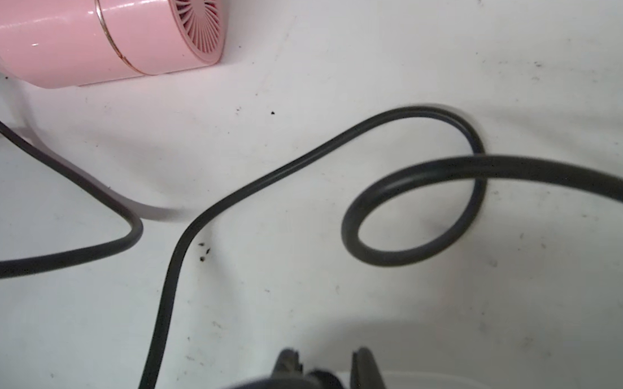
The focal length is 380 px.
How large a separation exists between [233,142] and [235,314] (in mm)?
83

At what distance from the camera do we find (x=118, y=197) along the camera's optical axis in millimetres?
210

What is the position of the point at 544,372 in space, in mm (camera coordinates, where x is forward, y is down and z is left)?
(137, 58, -82)

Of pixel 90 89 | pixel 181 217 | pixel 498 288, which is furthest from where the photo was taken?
pixel 90 89

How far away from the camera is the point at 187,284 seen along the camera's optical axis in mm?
181

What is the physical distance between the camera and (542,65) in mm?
183

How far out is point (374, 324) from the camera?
15.6 centimetres

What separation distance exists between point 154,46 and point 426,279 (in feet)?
0.568

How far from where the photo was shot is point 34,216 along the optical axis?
21.8cm

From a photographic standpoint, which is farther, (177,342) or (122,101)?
(122,101)

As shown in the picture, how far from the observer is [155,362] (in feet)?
0.556

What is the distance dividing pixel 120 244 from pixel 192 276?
0.144 ft

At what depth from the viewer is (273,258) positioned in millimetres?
177

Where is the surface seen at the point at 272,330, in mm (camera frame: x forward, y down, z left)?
(165, 51, 16)

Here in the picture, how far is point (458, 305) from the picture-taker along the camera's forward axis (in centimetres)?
15.2

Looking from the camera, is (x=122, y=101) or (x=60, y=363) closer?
(x=60, y=363)

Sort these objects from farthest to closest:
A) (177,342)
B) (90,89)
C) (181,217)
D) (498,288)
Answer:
(90,89) > (181,217) > (177,342) > (498,288)

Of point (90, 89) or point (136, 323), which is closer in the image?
point (136, 323)

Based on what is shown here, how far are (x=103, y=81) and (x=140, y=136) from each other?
0.151 feet

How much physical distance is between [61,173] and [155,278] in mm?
93

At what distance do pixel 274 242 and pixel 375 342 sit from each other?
0.059 m

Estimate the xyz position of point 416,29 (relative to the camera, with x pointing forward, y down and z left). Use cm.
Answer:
(21.1, -9.0, -6.1)

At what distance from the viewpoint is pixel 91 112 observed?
24.2cm
